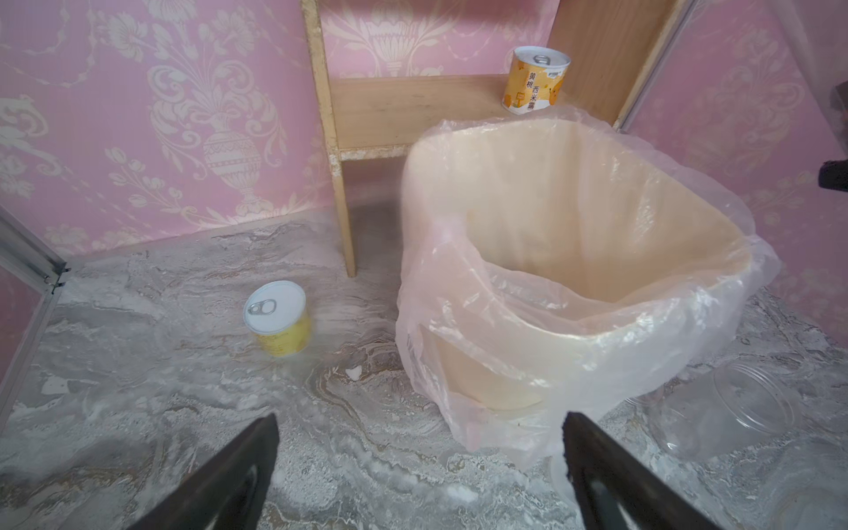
Along the approach direction, how far must the gripper still advance to reach the lid at (275, 306)? A rough figure will do.
10 inches
which way to nudge the arm for the lid at (275, 306), left or right
left
